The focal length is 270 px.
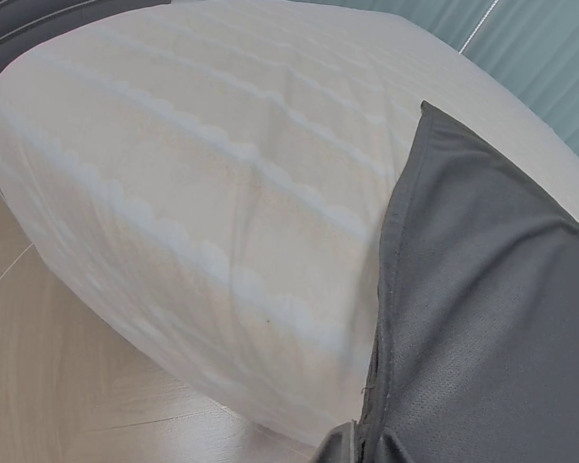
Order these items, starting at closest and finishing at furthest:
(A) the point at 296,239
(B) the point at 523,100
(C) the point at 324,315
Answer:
1. (C) the point at 324,315
2. (A) the point at 296,239
3. (B) the point at 523,100

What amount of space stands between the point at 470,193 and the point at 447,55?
87.9 cm

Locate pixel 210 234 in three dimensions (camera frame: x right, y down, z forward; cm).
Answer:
(-4.6, 0.1, 16.4)

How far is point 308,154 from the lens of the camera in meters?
0.218

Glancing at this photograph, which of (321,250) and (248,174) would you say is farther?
(248,174)

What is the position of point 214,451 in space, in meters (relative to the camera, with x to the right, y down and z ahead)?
(-0.156, 0.369, 0.389)

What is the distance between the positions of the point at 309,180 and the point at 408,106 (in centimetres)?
23.7

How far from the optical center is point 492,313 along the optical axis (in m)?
0.145

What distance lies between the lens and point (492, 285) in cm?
16.0

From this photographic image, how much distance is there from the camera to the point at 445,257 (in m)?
0.166

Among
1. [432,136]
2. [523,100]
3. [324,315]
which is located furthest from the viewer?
[523,100]

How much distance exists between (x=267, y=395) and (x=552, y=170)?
718 mm

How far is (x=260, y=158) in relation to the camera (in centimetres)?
20.1

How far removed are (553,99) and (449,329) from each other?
1766mm

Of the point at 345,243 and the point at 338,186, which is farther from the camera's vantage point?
the point at 338,186

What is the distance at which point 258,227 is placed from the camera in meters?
0.170

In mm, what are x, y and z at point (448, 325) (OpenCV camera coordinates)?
(94, 54, 137)

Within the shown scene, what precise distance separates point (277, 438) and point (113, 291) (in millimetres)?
389

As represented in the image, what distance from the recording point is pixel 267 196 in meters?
0.183

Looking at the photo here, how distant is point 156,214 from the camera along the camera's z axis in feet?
0.557

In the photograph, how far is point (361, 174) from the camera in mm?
220

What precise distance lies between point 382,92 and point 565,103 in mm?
1575
